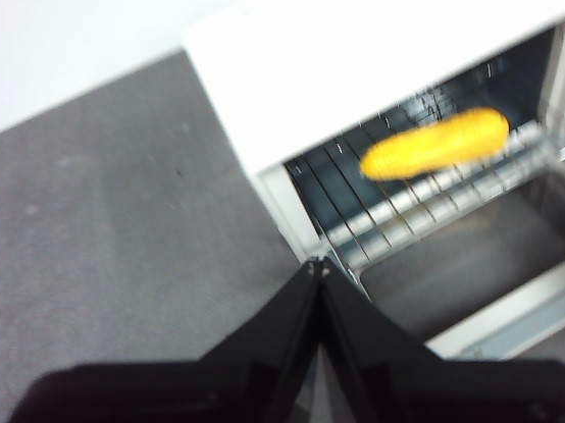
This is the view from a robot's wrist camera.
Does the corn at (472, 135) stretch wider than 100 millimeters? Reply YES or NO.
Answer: NO
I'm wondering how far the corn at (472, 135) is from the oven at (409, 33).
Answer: 120 millimeters
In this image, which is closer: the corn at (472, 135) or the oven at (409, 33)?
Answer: The oven
